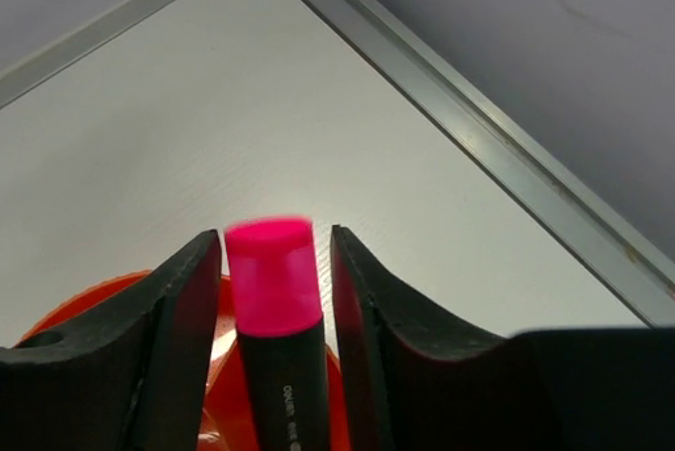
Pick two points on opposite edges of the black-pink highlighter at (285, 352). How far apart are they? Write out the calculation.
Physical size ≈ 2.4 cm
Edge pixels: (242, 357), (324, 348)
Apparent size = √((324 − 242)² + (357 − 348)²) = 82 px
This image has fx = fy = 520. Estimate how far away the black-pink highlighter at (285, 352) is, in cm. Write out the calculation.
Distance from the camera = focal length × physical size / apparent size = 520 × 2.4 / 82 = 15.2 cm
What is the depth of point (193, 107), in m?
0.351
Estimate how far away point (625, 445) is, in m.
0.029
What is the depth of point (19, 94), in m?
0.371
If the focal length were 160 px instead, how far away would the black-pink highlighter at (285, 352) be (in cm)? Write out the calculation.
Distance from the camera = focal length × physical size / apparent size = 160 × 2.4 / 82 = 4.7 cm
